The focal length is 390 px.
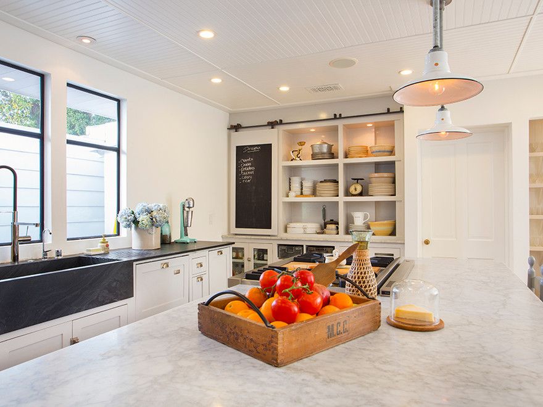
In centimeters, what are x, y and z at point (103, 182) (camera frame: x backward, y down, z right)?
(-357, -19, -152)

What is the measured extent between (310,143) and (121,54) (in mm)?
2738

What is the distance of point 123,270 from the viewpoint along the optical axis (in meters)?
2.69

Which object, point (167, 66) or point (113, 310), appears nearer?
point (113, 310)

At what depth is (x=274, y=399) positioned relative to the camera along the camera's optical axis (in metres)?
0.81

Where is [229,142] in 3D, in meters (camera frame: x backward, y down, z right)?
(-5.34, -0.84, -0.58)

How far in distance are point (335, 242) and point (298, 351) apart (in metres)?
3.75

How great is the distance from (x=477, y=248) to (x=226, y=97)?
3302 mm

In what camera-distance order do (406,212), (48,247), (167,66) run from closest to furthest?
(48,247) < (167,66) < (406,212)

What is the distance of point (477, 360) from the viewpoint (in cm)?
102

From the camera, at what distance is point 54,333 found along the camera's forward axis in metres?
2.20

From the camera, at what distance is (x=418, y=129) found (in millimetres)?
4232

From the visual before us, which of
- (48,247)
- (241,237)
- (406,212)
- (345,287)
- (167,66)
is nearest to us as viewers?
(345,287)

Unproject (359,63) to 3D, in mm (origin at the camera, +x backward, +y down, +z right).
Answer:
(-3497, -1256, 791)

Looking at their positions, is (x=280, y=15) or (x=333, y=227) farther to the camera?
(x=333, y=227)

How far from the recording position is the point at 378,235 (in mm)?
4517

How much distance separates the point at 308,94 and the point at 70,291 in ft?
10.7

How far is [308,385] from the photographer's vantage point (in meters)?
0.87

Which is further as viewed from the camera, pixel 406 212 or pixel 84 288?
pixel 406 212

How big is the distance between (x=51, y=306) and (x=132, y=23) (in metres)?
1.92

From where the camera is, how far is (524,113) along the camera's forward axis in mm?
3827

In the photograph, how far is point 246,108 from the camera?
5196mm

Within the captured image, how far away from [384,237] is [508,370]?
359 cm
